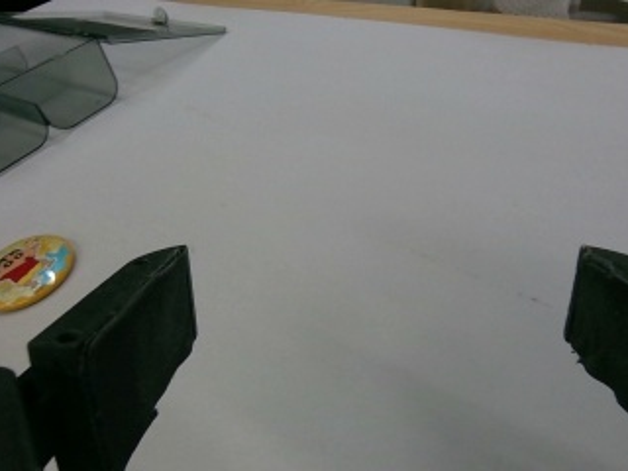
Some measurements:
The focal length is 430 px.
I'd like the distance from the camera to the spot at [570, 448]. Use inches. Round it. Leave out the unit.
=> 5
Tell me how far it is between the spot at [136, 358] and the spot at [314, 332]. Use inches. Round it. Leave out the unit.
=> 4
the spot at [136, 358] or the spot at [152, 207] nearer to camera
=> spot at [136, 358]
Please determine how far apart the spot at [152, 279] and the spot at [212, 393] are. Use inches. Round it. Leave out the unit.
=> 4
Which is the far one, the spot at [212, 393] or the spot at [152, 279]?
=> spot at [212, 393]
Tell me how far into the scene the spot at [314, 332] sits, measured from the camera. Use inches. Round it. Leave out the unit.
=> 6
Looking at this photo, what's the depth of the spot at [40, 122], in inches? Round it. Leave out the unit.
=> 11
